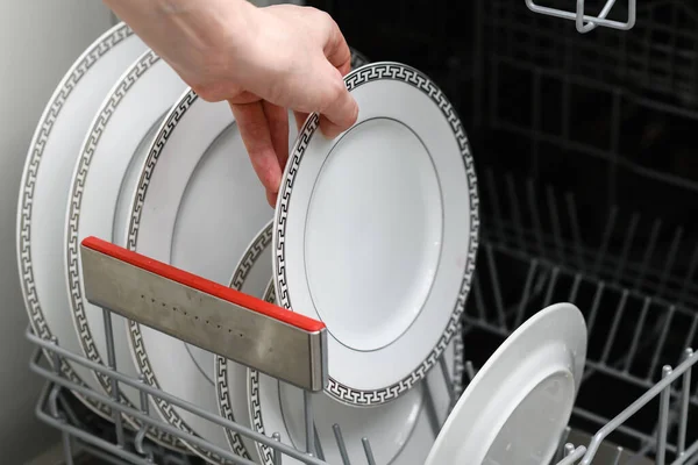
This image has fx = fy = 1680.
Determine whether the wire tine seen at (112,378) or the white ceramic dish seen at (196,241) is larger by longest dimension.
the white ceramic dish
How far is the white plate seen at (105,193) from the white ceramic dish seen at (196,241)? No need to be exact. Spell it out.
seven centimetres
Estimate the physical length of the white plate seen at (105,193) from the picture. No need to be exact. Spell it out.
twenty-five centimetres
